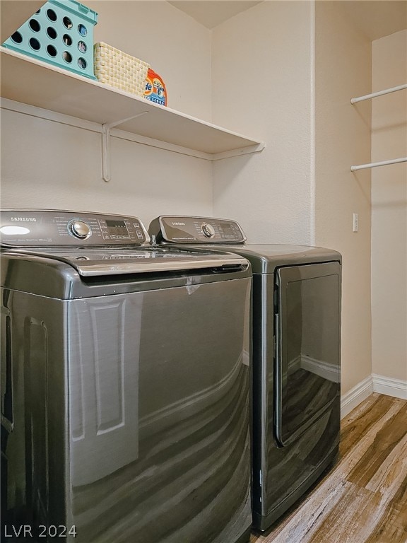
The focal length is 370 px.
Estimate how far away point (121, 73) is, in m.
1.478
